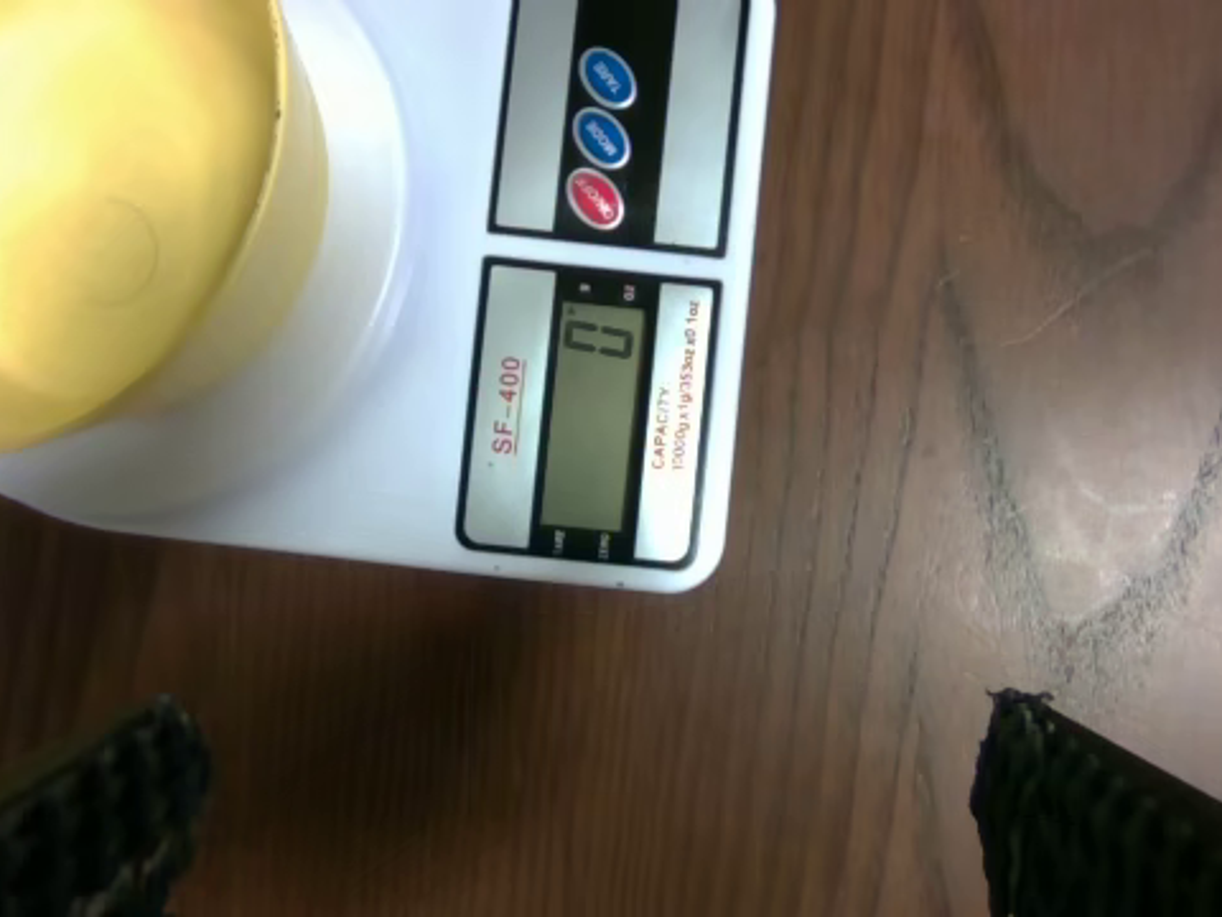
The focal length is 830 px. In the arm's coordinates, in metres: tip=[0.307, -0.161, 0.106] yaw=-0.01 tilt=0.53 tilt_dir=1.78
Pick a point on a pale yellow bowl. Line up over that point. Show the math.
Pale yellow bowl: pixel (52, 156)
Where the gripper would land: (651, 620)
Gap right in the picture ≈ -0.131 m
Gap up in the picture ≈ 0.105 m
Picture right, in the arm's axes = (cos(yaw), sin(yaw)) = (cos(-0.01), sin(-0.01)) = (1.000, -0.010)
Picture up, in the arm's axes = (-sin(yaw), cos(yaw)) = (0.010, 1.000)
Move = gap right · picture right + gap up · picture up = -0.131 · (1.000, -0.010) + 0.105 · (0.010, 1.000) = (-0.130, 0.106) m
Target = tip + move = (0.307, -0.161) + (-0.130, 0.106) = (0.177, -0.055) m
Length of the move = √((-0.130)² + 0.106²) = 0.168 m
Lined up to begin with (within 0.02 m)? 0.168 ≥ 0.02, so no
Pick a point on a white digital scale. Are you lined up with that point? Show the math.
White digital scale: pixel (472, 424)
Where the gripper would land: (651, 620)
Gap right in the picture ≈ -0.039 m
Gap up in the picture ≈ 0.047 m
Picture right, in the arm's axes = (cos(yaw), sin(yaw)) = (cos(-0.01), sin(-0.01)) = (1.000, -0.010)
Picture up, in the arm's axes = (-sin(yaw), cos(yaw)) = (0.010, 1.000)
Move = gap right · picture right + gap up · picture up = -0.039 · (1.000, -0.010) + 0.047 · (0.010, 1.000) = (-0.039, 0.047) m
Target = tip + move = (0.307, -0.161) + (-0.039, 0.047) = (0.268, -0.114) m
Length of the move = √((-0.039)² + 0.047²) = 0.061 m
Lined up (within 0.02 m)? 0.061 ≥ 0.02, so no
